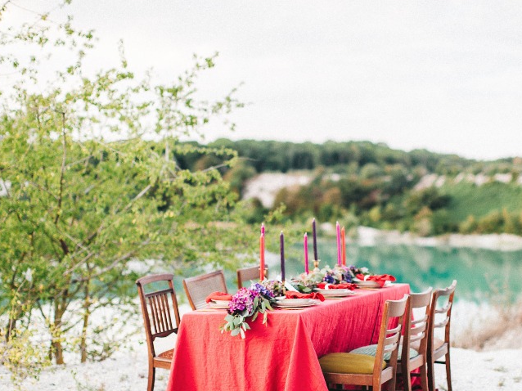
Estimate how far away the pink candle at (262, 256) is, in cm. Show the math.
Endpoints: (262, 223), (262, 280)
Physical span ≈ 34.3 cm
Apparent span = 280 − 223 = 57 px
Focal length ≈ 720 px
Distance from the camera = focal length × physical span ÷ apparent span = 720 × 34.3 ÷ 57 = 433.3 cm
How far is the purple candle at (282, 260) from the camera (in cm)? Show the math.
Endpoints: (281, 231), (283, 282)
Physical span ≈ 32.2 cm
Apparent span = √((283 − 281)² + (282 − 231)²) = 51 px
Distance from the camera = focal length × physical span ÷ apparent span = 720 × 32.2 ÷ 51 = 454.6 cm
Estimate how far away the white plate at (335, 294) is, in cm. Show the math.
Endpoints: (317, 292), (355, 293)
Physical span ≈ 24.9 cm
Apparent span = √((355 − 317)² + (293 − 292)²) = 38 px
Distance from the camera = focal length × physical span ÷ apparent span = 720 × 24.9 ÷ 38 = 471.8 cm
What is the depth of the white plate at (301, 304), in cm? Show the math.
Endpoints: (275, 302), (320, 303)
Physical span ≈ 26.0 cm
Apparent span = √((320 − 275)² + (303 − 302)²) = 45 px
Distance from the camera = focal length × physical span ÷ apparent span = 720 × 26.0 ÷ 45 = 416.0 cm
